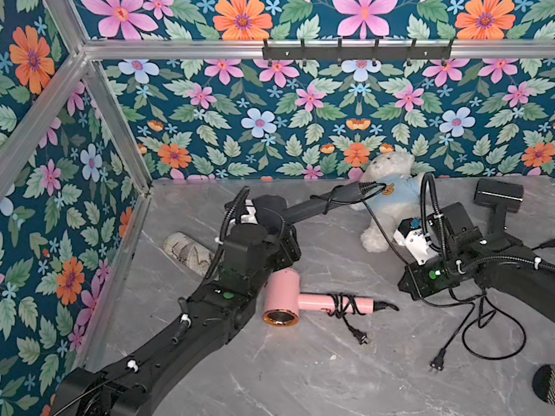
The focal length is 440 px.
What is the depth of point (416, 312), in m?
0.978
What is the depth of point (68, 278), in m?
0.948
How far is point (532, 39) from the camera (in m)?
0.947
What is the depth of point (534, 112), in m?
1.098
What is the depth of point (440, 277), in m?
0.767
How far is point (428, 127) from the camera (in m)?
1.128
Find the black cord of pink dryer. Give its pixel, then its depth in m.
(345, 303), 0.939 m
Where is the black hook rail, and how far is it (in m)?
(373, 53), 0.940 m
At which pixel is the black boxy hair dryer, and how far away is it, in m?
(503, 197), 1.122 m
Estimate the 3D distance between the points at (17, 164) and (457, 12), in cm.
86.6
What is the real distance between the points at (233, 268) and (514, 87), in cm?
79.6
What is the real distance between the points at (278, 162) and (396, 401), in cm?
68.3
